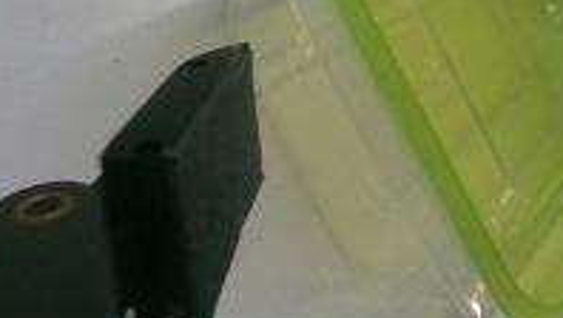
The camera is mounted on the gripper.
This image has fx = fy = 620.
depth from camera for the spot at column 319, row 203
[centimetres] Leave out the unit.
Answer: 15.1
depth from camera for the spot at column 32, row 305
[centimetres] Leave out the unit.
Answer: 6.7
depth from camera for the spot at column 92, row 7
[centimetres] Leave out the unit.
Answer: 13.1
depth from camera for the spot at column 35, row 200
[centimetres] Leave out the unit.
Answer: 8.2
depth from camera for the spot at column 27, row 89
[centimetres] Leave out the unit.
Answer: 12.0
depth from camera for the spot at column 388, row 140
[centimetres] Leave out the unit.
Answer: 11.1
